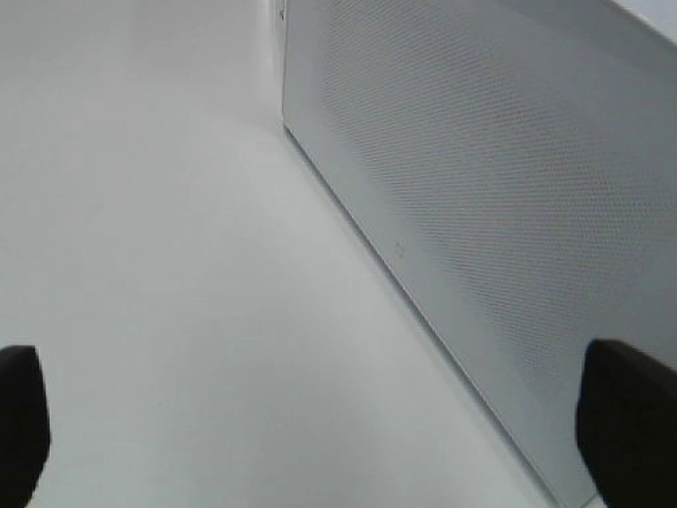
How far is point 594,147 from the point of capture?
0.844 feet

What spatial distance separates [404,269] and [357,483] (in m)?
0.138

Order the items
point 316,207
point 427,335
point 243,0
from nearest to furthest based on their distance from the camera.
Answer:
1. point 427,335
2. point 316,207
3. point 243,0

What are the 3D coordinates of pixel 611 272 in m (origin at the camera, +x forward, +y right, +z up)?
(0.272, 0.109, -0.007)

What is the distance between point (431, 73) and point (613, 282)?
0.135 meters

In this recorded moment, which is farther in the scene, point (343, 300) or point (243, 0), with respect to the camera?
point (243, 0)

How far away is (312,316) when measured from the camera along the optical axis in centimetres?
42.4

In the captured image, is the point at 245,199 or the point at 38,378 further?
the point at 245,199

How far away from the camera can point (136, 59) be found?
58.0cm

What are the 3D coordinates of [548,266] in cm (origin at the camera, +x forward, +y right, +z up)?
(30.4, 9.5, -0.6)

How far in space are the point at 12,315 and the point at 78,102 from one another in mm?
208

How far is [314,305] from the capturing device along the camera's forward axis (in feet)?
1.409

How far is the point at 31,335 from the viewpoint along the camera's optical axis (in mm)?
401

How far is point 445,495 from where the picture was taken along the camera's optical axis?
1.183ft

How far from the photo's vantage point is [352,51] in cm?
39.6

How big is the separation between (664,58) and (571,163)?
0.198 ft

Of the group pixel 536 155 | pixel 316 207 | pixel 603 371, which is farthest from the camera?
pixel 316 207

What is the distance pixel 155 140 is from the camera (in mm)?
516

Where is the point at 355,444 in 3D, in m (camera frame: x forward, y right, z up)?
(0.374, 0.009, -0.105)

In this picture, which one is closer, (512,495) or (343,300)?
(512,495)

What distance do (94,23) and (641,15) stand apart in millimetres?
527

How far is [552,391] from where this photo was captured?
33.5cm

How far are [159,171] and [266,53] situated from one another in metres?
0.174
